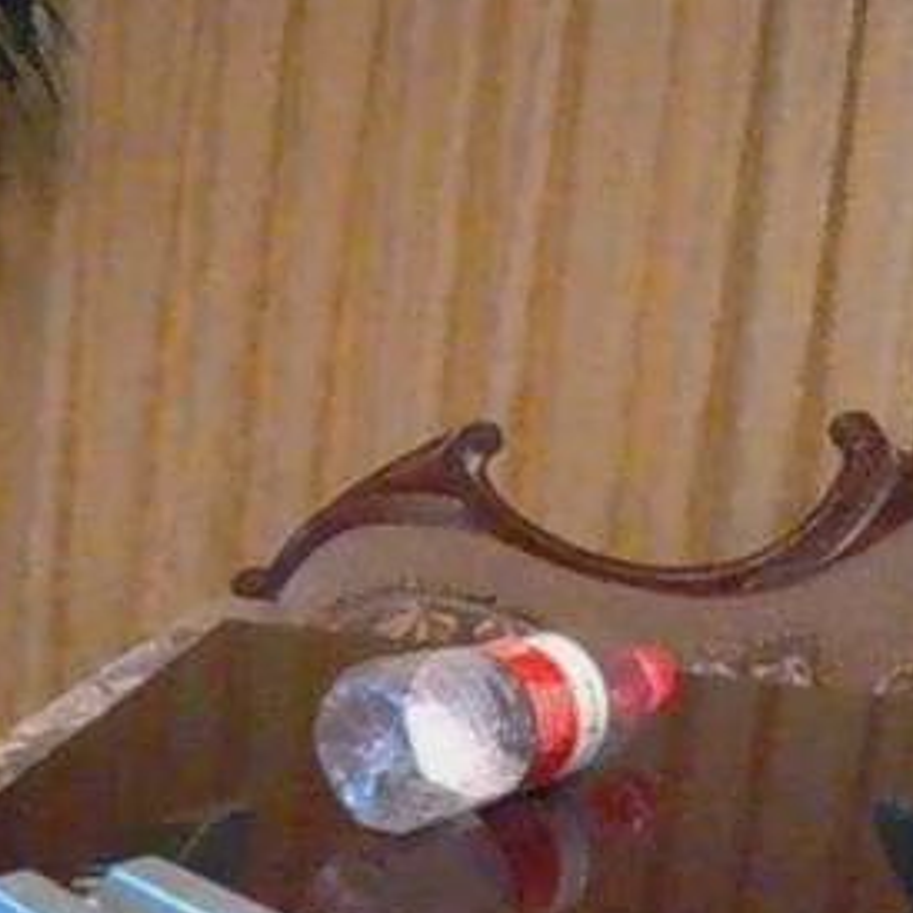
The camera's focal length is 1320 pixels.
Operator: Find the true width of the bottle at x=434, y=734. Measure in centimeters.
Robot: 6.1
